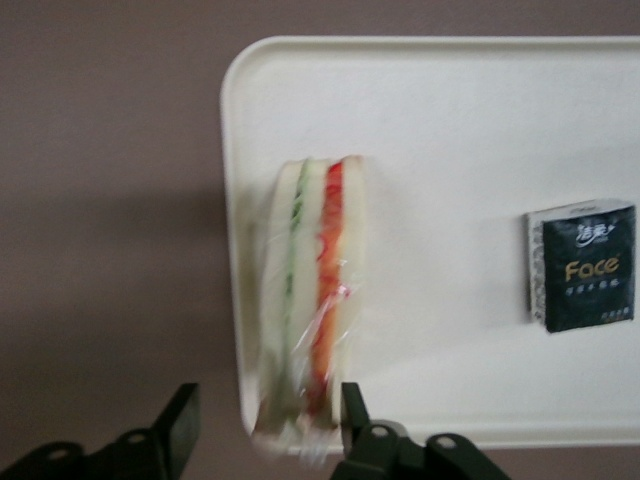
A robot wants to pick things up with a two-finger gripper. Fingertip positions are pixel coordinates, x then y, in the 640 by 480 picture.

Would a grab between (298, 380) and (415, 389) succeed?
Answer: No

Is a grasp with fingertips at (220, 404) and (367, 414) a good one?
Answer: No

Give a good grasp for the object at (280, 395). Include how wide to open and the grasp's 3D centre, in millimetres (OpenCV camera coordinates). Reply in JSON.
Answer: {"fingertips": [[239, 281], [370, 298]], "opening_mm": 61, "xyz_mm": [-8, 21, 179]}

